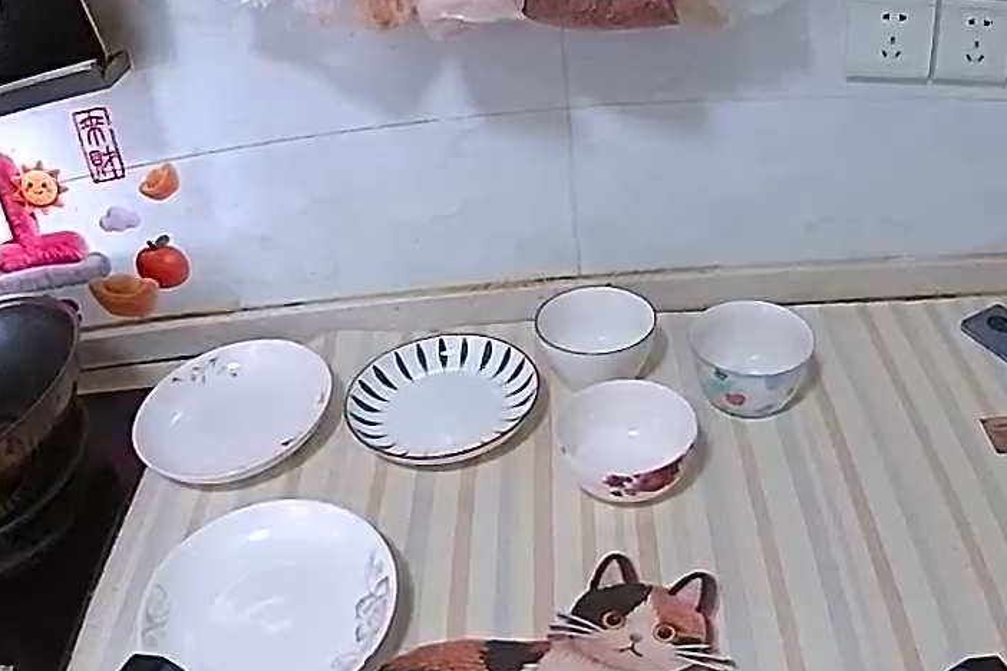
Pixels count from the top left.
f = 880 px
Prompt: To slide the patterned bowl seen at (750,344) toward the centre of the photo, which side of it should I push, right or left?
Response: right

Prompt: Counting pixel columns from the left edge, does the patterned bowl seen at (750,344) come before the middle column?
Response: no

